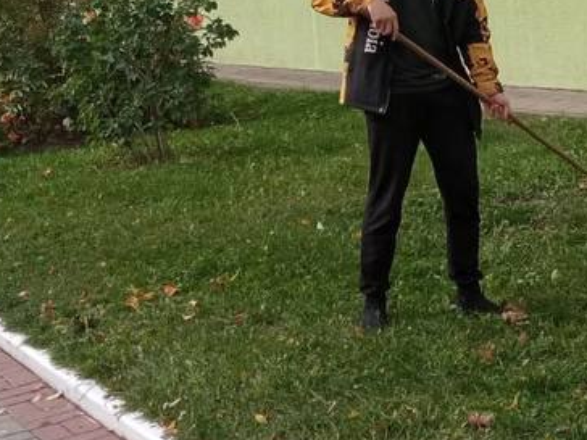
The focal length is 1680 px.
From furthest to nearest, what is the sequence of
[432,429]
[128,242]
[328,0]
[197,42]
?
[197,42] > [128,242] > [328,0] > [432,429]

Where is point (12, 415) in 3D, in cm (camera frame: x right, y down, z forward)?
(-102, 71, 637)

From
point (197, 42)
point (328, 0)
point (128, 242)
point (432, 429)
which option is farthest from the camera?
point (197, 42)

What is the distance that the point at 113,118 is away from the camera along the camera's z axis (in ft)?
40.2

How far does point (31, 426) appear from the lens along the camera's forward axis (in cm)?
618

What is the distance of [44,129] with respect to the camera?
1416cm

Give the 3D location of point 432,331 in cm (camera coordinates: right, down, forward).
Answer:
(52, 42, 629)

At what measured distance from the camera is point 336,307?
6875 millimetres

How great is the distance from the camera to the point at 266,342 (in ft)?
21.1

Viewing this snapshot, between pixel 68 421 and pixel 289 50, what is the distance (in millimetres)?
12919

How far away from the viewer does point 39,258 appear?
8732 millimetres

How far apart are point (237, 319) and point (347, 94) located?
116cm

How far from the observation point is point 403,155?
6.30 m

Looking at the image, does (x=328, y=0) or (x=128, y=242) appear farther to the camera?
(x=128, y=242)

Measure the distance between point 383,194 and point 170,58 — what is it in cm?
654

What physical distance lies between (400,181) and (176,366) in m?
1.07

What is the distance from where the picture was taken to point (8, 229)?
32.0 feet

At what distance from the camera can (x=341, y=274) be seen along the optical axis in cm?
745

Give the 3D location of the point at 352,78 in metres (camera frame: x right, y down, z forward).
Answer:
(0.22, -0.53, 6.25)

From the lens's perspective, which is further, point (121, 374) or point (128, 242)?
point (128, 242)

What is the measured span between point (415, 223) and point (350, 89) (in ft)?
7.42

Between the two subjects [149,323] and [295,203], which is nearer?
[149,323]

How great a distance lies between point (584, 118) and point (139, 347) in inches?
218
